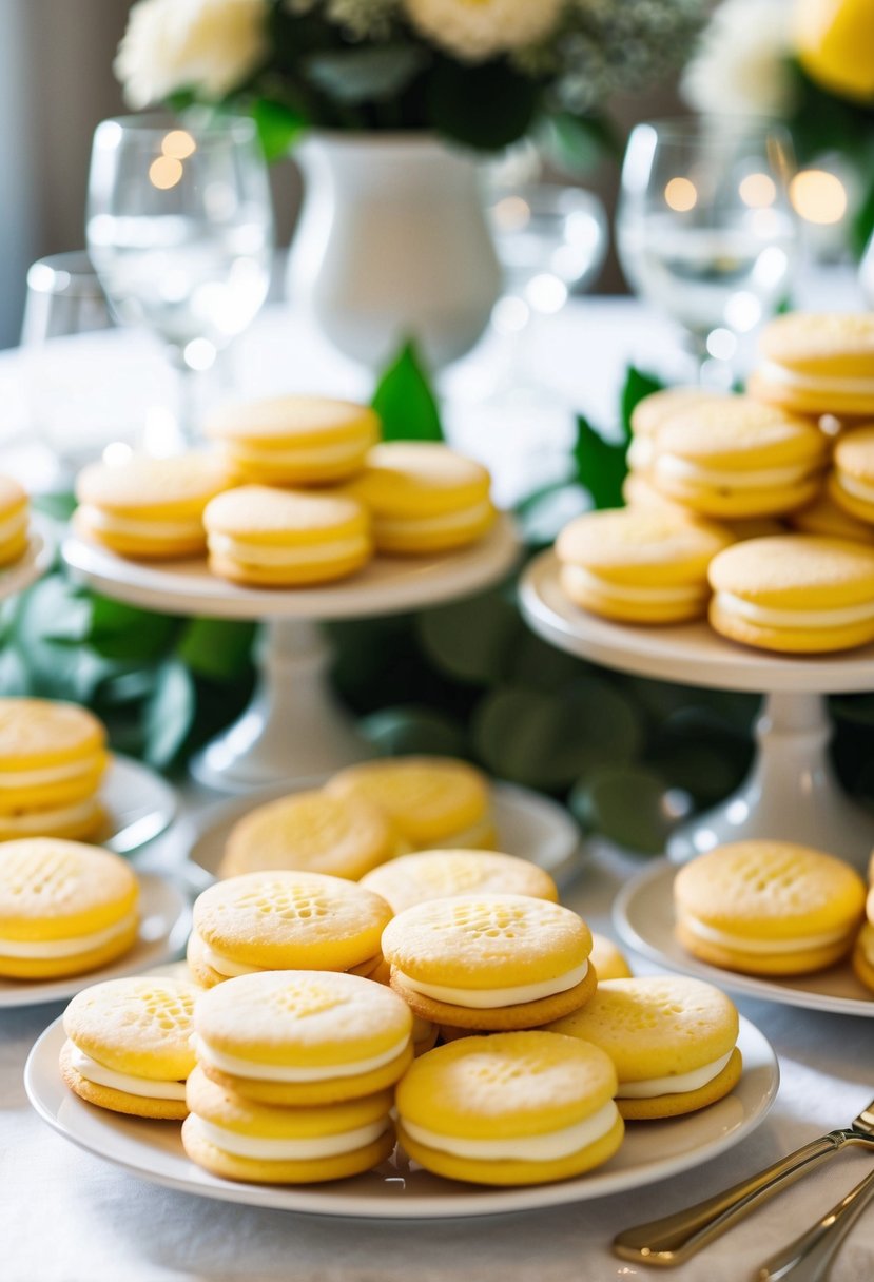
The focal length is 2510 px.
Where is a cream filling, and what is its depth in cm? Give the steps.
Position in the image: (522, 1141)
Endpoints: (411, 1139), (612, 1128)
Apparent size = sqrt((612 - 411)^2 + (1139 - 1128)^2) = 201 px
Physical size ≈ 6.4 cm
Distance = focal length * physical size / apparent size = 2510 * 6.4 / 201 = 79.9 cm
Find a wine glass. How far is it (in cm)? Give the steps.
Position in the image: (180, 232)
Endpoints: (168, 119), (191, 440)
Apparent size = sqrt((191 - 168)^2 + (440 - 119)^2) = 322 px
Physical size ≈ 15.9 cm
Distance = focal length * physical size / apparent size = 2510 * 15.9 / 322 = 123.9 cm
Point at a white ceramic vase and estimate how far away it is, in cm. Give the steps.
Position in the image: (392, 247)
Endpoints: (349, 134), (439, 367)
Apparent size = sqrt((439 - 349)^2 + (367 - 134)^2) = 250 px
Physical size ≈ 13.6 cm
Distance = focal length * physical size / apparent size = 2510 * 13.6 / 250 = 136.5 cm
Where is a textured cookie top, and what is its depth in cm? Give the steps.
Position in the image: (303, 1016)
Endpoints: (195, 1016), (410, 1020)
Apparent size = sqrt((410 - 195)^2 + (1020 - 1016)^2) = 215 px
Physical size ≈ 6.9 cm
Distance = focal length * physical size / apparent size = 2510 * 6.9 / 215 = 80.6 cm
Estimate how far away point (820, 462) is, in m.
1.039
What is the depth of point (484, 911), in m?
0.860
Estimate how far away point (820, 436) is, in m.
1.035
